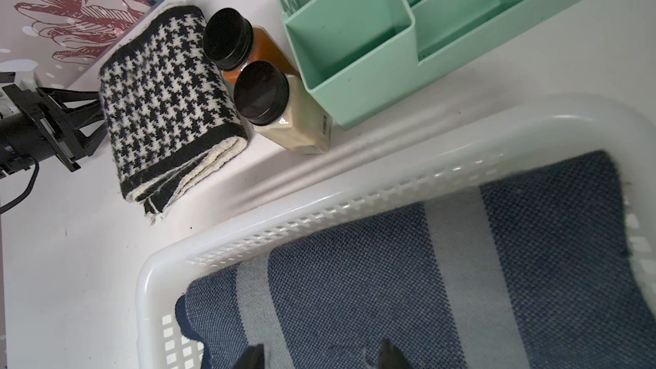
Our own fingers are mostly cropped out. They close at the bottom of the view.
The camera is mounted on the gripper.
<question>Operator question: is the mint-green organiser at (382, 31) to the gripper's left in this view? Reply YES or NO.</question>
<answer>NO</answer>
<question>Operator question: is the basket at (542, 133) to the gripper's left in this view? Reply YES or NO.</question>
<answer>NO</answer>
<question>Operator question: is the blue cloth at (489, 276) to the gripper's left in this view? Reply YES or NO.</question>
<answer>NO</answer>
<question>How far forward of the tool tip is the basket at (542, 133), along the tool axis? (in millimeters) No need to be exact. Say it as you would aloud.</question>
<answer>seventy-six millimetres</answer>
<question>Is moving up or moving down in the wrist cam view what aims the gripper at the basket at (542, 133)?</question>
<answer>up</answer>
<question>How much up-down offset separates the mint-green organiser from the TCP's approach line in the tool frame? (in millimeters) No need to be exact. Say it as you would aloud.</question>
<answer>up one hundred fifteen millimetres</answer>
<question>In the direction the fingers point, how far is the mint-green organiser ahead of the jaws? (in millimeters) No need to be exact. Say it as you would aloud.</question>
<answer>two hundred thirty-three millimetres</answer>
<question>In the approach direction, what's the distance between the fingertips and the blue cloth at (489, 276)? (in millimeters) No need to be exact. Say it as you would aloud.</question>
<answer>fifty-two millimetres</answer>
